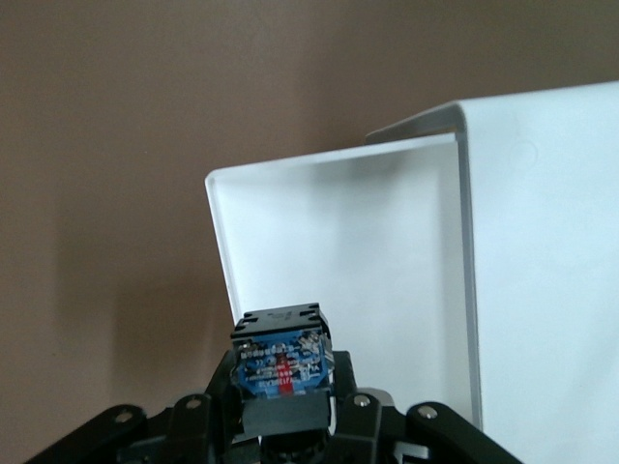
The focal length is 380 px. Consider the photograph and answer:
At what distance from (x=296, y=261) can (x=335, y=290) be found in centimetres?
3.7

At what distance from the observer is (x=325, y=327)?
14.7 cm

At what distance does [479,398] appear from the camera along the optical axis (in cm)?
23.0

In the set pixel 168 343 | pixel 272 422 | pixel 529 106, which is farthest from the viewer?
pixel 168 343

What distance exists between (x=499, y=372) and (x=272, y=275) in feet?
0.527

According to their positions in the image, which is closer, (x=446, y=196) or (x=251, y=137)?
(x=446, y=196)

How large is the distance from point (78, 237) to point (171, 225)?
0.396 feet

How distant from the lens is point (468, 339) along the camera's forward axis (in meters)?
0.229

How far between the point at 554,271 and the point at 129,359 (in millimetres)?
523

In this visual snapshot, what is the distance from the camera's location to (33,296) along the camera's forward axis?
49.3 cm

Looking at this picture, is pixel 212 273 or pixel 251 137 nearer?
pixel 251 137

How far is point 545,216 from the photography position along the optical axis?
208 mm

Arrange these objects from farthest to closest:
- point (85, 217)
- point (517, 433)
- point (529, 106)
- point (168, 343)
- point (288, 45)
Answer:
point (168, 343)
point (85, 217)
point (288, 45)
point (517, 433)
point (529, 106)

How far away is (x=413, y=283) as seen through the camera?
28.3cm

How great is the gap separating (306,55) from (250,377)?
0.409 m

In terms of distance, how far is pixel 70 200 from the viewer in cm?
46.9

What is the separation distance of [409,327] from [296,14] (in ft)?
1.223

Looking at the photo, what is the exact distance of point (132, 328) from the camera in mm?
510

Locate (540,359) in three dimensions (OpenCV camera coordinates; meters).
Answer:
(0.139, 0.077, 0.226)

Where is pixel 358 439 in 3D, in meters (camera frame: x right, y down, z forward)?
(0.011, 0.051, 0.092)

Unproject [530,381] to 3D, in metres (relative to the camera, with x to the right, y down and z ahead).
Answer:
(0.135, 0.091, 0.228)

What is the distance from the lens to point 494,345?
0.219 meters

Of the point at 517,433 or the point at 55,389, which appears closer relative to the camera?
the point at 517,433

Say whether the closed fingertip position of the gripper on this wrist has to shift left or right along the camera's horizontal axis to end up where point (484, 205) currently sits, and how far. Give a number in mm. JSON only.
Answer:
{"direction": "right", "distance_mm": 104}

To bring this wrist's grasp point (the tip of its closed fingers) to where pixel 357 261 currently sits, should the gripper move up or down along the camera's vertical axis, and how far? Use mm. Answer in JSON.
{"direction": "up", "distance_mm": 39}

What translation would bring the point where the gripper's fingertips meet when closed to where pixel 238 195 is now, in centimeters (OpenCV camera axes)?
(-4.1, -8.6, 9.9)

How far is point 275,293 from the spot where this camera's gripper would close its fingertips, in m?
0.118
